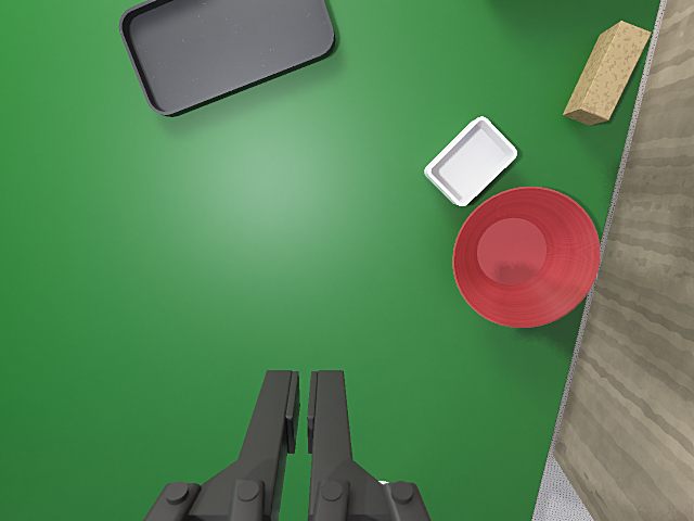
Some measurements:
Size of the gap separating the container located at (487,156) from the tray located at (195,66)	15.0 cm
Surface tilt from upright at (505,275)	90 degrees
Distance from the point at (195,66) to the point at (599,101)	39.5 cm
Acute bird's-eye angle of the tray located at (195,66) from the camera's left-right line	19 degrees
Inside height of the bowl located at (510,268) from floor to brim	4.5 cm
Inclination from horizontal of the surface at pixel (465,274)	55 degrees
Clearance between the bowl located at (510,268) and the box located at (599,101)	7.7 cm
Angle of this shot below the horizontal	79 degrees
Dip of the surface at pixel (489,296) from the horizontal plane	55 degrees
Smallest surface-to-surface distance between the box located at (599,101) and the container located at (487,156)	6.3 cm
